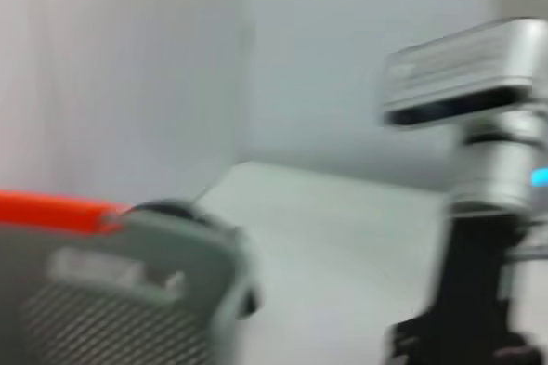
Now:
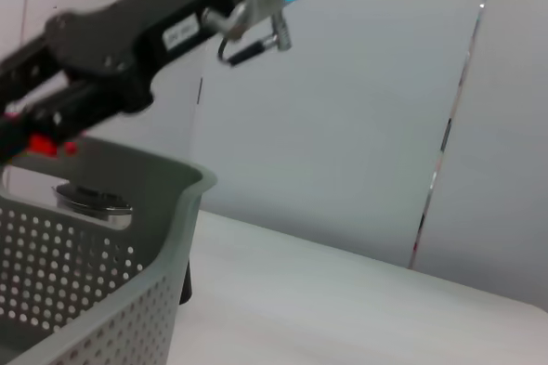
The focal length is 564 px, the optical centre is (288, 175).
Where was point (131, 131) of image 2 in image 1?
[182, 117]
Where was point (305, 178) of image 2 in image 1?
[369, 120]
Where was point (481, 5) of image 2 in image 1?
out of view
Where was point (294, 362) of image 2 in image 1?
[377, 361]
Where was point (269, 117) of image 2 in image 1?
[322, 61]
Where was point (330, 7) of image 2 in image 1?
out of view
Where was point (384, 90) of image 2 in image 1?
[446, 13]
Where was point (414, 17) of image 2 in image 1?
out of view
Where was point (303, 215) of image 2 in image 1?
[373, 157]
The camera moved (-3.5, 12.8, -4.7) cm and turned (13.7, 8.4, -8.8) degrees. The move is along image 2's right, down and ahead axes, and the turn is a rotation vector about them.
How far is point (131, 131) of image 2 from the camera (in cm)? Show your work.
Same point in image 1: (182, 117)
Lens distortion: small
Corrected for the turn = (182, 117) rotated by (-13.7, -8.4, 8.8) degrees = (93, 230)
Disparity in y = 230 - 131 = 99 px
Pixels from centre = 230 - 175 = 55 px
Depth = (focal length × move down - pixels from centre × move ahead) / disparity = (564 × 12.8 - 55 × (-4.7)) / 99 = (7219.2 - (-258.5)) / 99 = 7477.7 / 99 = 75.5 cm
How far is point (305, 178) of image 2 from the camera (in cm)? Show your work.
Same point in image 1: (369, 120)
Lens distortion: small
Corrected for the turn = (369, 120) rotated by (-13.7, -8.4, 8.8) degrees = (283, 262)
Disparity in y = 262 - 178 = 84 px
Pixels from centre = 262 - 175 = 87 px
Depth = (focal length × move down - pixels from centre × move ahead) / disparity = (564 × 12.8 - 87 × (-4.7)) / 84 = (7219.2 - (-408.9)) / 84 = 7628.1 / 84 = 90.8 cm
